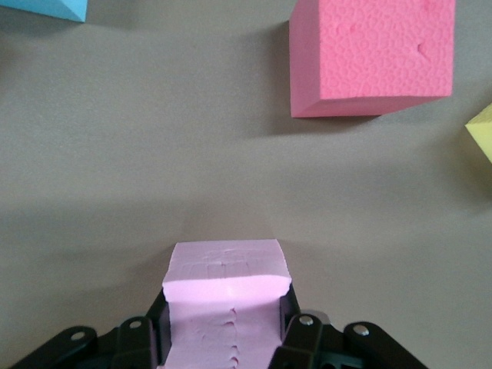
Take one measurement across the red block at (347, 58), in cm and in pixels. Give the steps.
Actual span ~ 7.9 cm
Opposite edges: (290, 58), (453, 58)
Apparent span = 453 - 290 = 163 px
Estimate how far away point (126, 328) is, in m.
0.11
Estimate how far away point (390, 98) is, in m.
0.13
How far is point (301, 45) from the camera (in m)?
0.15
